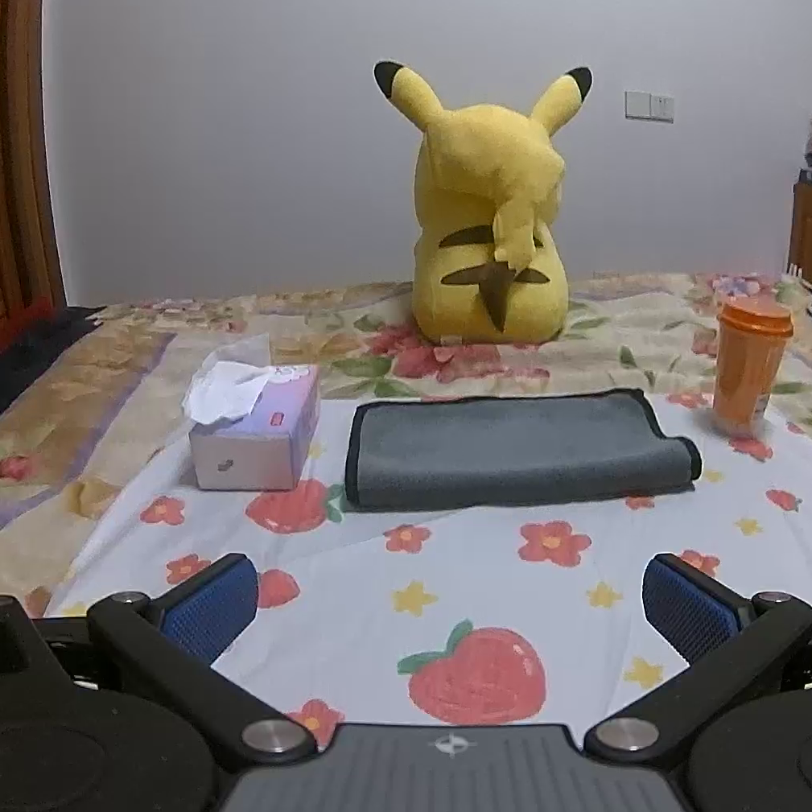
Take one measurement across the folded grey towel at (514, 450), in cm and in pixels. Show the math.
Actual span ≈ 29.8 cm
Edge pixels: (346, 459), (691, 441)
Apparent span = √((691 - 346)² + (459 - 441)²) = 345 px
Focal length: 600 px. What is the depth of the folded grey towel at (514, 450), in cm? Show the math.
Depth = focal length · actual span / apparent span = 600 · 29.8 / 345 = 51.8 cm
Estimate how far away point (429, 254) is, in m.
0.862
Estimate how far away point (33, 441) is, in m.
0.542
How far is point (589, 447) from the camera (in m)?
0.531
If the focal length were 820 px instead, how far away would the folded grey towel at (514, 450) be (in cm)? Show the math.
Depth = focal length · actual span / apparent span = 820 · 29.8 / 345 = 70.8 cm
